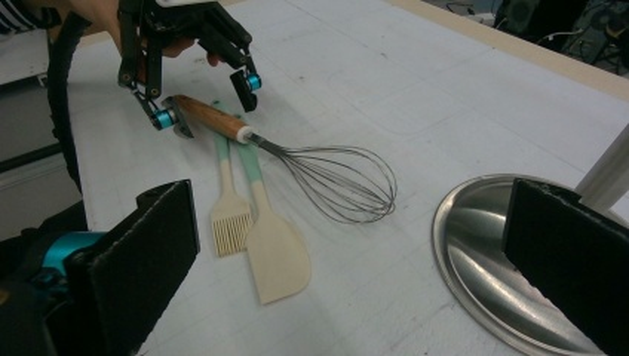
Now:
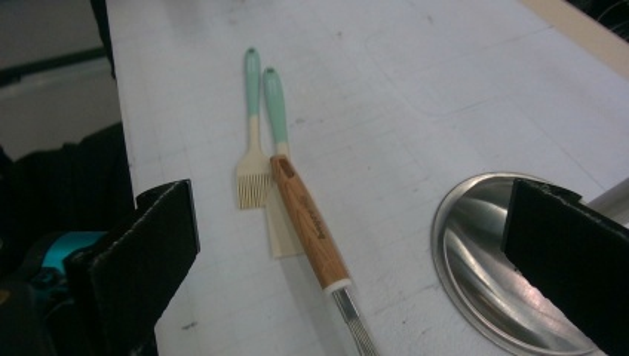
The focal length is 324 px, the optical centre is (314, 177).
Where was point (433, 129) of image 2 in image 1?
[410, 147]
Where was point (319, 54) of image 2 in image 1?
[284, 97]
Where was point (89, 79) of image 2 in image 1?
[55, 172]
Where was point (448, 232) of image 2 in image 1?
[449, 244]
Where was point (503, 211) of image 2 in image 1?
[498, 216]
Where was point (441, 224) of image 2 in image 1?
[441, 236]
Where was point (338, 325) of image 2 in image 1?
out of view
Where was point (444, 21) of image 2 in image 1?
[397, 55]
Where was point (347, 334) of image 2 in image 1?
out of view
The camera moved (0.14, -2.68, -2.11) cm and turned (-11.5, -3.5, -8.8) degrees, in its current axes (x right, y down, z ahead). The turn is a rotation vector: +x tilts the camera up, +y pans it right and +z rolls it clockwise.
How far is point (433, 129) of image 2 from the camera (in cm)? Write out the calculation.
In image 1: (410, 147)
Lens distortion: small
Without the rotation = (410, 147) rotated by (11.5, 3.5, 8.8) degrees = (445, 96)
Parallax in y = 96 − 129 = -33 px
Pixels from centre = 96 − 177 = -81 px
Depth = (focal length × move down − pixels from centre × move ahead) ÷ parallax = (324 × (-2.68) − (-81) × (-2.11)) ÷ (-33) = (-868.32 − 170.91) ÷ (-33) = -1039.23 ÷ (-33) = 31.5 cm
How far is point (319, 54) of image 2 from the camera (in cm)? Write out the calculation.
In image 1: (284, 97)
Lens distortion: small
Without the rotation = (284, 97) rotated by (11.5, 3.5, 8.8) degrees = (321, 21)
Parallax in y = 21 − 54 = -33 px
Pixels from centre = 21 − 177 = -156 px
Depth = (focal length × move down − pixels from centre × move ahead) ÷ parallax = (324 × (-2.68) − (-156) × (-2.11)) ÷ (-33) = (-868.32 − 329.16) ÷ (-33) = -1197.48 ÷ (-33) = 36.3 cm
